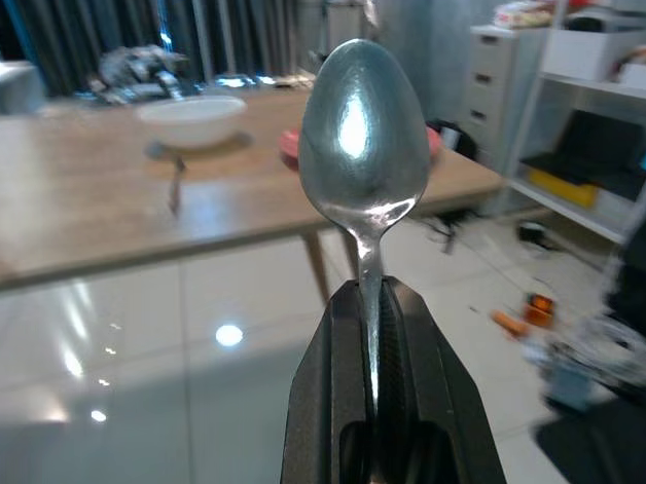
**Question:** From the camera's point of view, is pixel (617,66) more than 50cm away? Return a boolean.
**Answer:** true

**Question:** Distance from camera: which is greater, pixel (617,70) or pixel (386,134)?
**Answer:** pixel (617,70)

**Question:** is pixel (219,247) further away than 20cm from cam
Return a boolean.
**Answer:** true

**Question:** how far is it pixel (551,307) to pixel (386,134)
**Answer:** 125.2cm

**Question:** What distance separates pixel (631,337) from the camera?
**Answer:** 110.5cm

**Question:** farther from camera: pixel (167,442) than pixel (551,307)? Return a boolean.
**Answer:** false

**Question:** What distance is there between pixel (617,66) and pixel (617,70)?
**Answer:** 1.2cm

